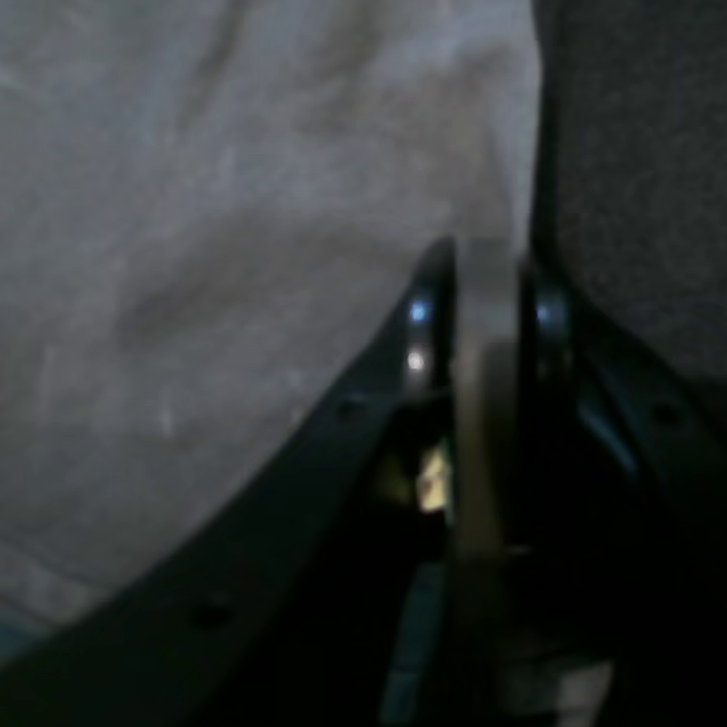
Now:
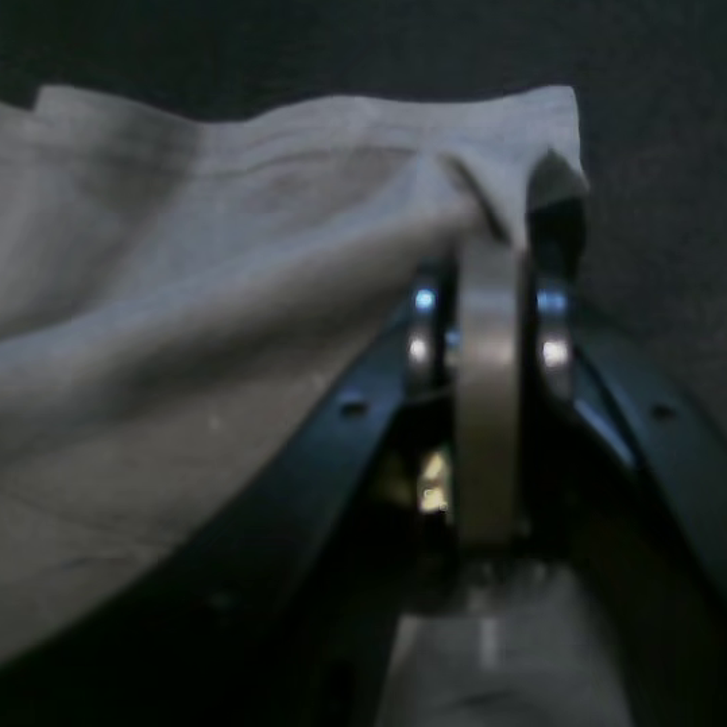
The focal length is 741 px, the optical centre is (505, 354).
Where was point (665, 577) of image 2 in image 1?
on the gripper
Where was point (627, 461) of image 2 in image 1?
on the gripper
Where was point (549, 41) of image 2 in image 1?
out of view
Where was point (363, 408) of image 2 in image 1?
on the gripper
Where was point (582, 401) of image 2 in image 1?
on the gripper
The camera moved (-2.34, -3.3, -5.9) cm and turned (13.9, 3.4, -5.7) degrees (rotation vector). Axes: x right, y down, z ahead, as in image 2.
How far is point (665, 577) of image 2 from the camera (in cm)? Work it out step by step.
Same point in image 1: it moves with the camera, so can't triangulate
Depth by eye ≈ 7.0 cm
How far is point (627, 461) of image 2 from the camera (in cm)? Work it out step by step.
Same point in image 1: it moves with the camera, so can't triangulate
Depth by eye ≈ 7.8 cm
